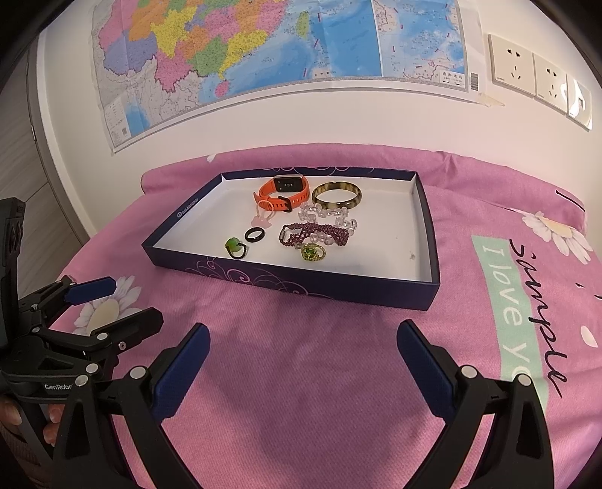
How far apart are point (315, 320) and point (190, 235) in real space, point to point? About 0.202 m
Which object has the greater depth, point (315, 320) or point (170, 298)? Point (170, 298)
Can you measure point (241, 89) to point (137, 201)? About 0.358 m
Could you estimate how far point (137, 201) is from the camera? About 0.446 m
how much further back is point (190, 235) compared to point (455, 353) About 0.149 m
I'd like the distance from the camera to point (298, 67). About 0.267 m
